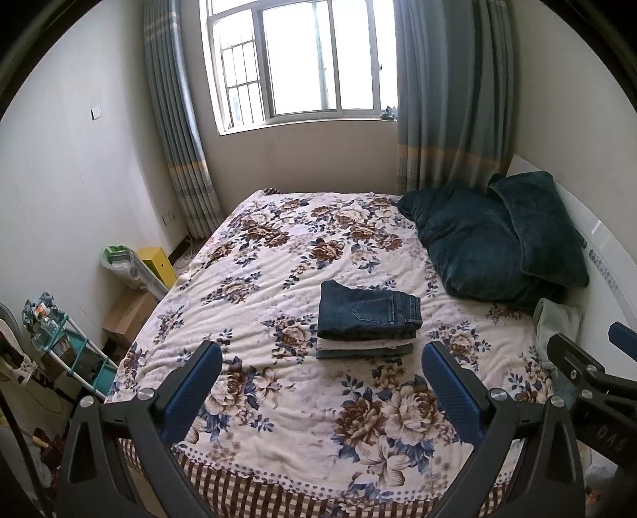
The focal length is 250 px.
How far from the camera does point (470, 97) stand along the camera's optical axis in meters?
1.06

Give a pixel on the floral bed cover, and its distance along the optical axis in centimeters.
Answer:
[279,418], 59.1 centimeters

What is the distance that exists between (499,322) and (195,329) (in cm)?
119.3

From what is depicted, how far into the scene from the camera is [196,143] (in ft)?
5.29

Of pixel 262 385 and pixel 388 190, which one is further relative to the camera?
pixel 388 190

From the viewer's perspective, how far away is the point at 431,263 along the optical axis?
102.6 cm

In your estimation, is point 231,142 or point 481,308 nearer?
point 481,308

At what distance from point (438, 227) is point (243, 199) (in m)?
1.67

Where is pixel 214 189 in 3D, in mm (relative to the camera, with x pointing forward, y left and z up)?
(2028, 996, 743)

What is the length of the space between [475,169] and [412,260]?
1.02 metres

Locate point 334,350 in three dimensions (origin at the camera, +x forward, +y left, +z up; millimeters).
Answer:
(724, -37, -247)

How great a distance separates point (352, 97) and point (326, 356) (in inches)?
68.29

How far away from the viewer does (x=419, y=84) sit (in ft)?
3.66

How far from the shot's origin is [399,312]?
2.280 feet

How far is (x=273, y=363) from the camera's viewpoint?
728 mm

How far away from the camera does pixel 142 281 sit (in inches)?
53.07

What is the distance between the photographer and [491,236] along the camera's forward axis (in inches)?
31.89

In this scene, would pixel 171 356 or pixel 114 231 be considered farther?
pixel 114 231

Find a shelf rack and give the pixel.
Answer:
(72, 351)
